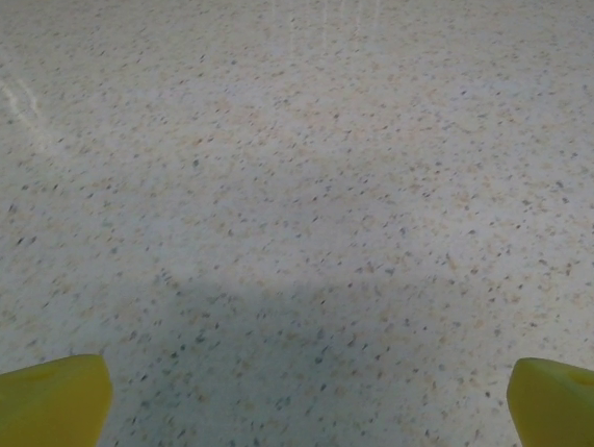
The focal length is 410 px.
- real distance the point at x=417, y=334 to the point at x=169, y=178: 0.161 m
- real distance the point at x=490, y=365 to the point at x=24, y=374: 0.166 m
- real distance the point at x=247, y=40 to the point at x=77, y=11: 0.167 m
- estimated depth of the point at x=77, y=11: 0.365 m
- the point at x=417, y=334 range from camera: 0.179 m
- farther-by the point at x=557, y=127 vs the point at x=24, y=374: 0.176 m
